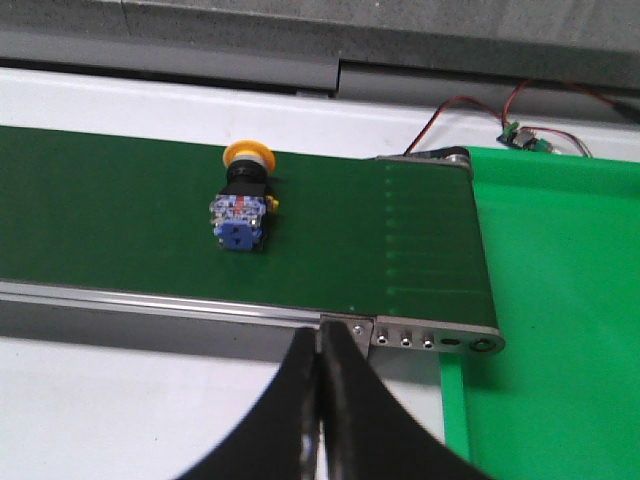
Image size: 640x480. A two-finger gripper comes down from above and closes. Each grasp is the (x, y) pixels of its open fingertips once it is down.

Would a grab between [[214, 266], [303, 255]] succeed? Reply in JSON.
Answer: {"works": false, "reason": "slips"}

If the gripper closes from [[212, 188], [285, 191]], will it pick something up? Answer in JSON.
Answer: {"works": true}

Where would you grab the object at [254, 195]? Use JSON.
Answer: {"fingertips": [[208, 204], [288, 208]]}

